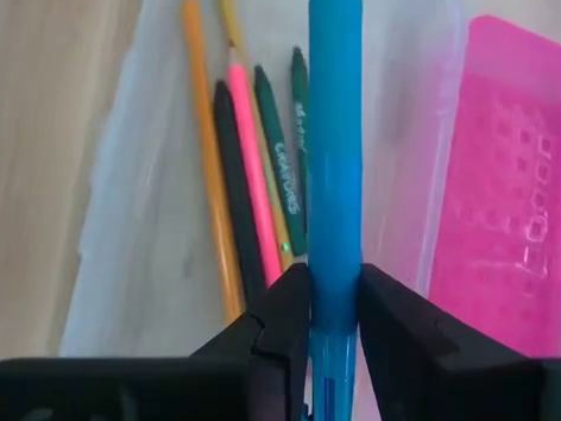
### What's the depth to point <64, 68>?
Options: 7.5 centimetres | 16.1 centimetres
16.1 centimetres

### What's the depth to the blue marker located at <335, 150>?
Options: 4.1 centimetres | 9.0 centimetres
9.0 centimetres

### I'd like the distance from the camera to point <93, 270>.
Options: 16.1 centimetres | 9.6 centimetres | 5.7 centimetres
16.1 centimetres

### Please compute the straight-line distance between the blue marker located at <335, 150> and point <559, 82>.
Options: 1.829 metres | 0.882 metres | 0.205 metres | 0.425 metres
0.205 metres

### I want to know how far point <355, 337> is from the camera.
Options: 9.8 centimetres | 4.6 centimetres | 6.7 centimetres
9.8 centimetres

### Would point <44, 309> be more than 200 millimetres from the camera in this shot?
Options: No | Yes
No

